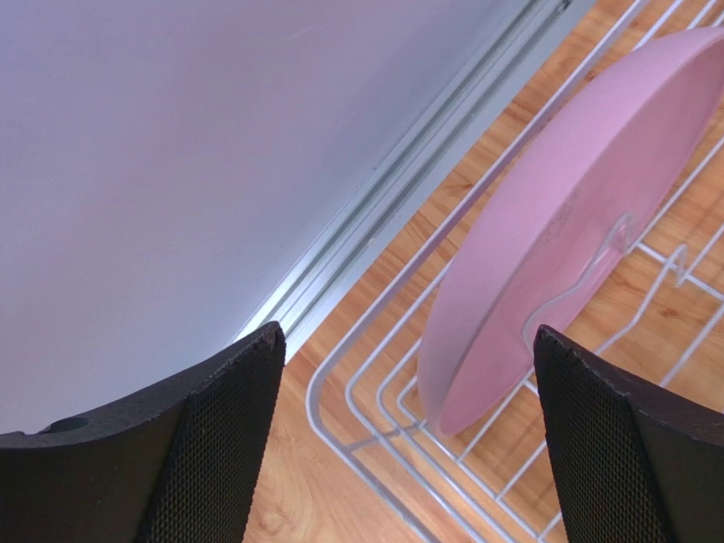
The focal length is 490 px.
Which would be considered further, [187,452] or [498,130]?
[498,130]

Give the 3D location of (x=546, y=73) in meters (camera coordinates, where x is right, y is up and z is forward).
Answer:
(0.141, 0.151, 0.361)

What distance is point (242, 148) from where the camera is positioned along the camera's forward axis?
31.2 cm

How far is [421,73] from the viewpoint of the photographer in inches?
15.10

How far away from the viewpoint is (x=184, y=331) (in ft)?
1.25

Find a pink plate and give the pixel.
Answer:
[566, 215]

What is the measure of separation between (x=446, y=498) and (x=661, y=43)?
0.878ft

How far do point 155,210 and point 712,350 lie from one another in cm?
34.1

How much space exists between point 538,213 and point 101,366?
1.044ft

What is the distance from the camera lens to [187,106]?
0.27 m

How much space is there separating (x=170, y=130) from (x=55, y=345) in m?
0.15

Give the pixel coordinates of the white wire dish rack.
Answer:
[315,391]

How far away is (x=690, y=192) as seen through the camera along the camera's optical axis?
302 millimetres

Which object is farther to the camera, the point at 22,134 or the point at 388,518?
the point at 388,518

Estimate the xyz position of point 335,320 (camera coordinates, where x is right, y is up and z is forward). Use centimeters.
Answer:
(-1.8, -3.6, 35.8)

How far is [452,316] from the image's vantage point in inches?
6.07

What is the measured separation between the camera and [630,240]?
26.7 centimetres

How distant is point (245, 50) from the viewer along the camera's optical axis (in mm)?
272

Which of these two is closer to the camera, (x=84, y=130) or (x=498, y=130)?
(x=84, y=130)
